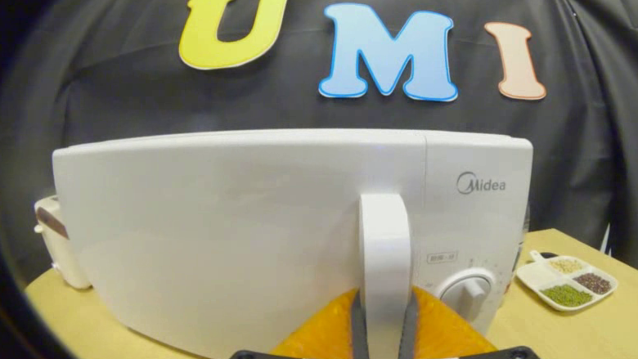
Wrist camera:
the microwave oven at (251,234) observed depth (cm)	14.8
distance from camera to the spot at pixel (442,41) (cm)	55.6
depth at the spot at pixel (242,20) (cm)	57.3
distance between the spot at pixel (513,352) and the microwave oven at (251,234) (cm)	14.4
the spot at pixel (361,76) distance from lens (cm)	57.9
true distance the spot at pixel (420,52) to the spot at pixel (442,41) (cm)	8.8
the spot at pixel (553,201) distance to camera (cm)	52.4
